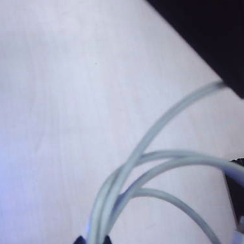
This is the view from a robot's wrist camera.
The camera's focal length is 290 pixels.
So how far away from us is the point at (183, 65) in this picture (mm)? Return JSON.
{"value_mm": 423}
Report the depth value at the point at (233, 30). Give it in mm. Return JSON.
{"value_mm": 100}
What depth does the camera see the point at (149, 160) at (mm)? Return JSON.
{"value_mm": 360}
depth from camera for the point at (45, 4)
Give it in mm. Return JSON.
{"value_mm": 401}
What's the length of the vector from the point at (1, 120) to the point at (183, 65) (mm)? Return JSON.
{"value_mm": 254}
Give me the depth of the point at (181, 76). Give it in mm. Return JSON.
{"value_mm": 416}
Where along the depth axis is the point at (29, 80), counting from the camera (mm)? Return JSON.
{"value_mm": 359}
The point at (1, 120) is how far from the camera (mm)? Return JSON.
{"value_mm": 335}
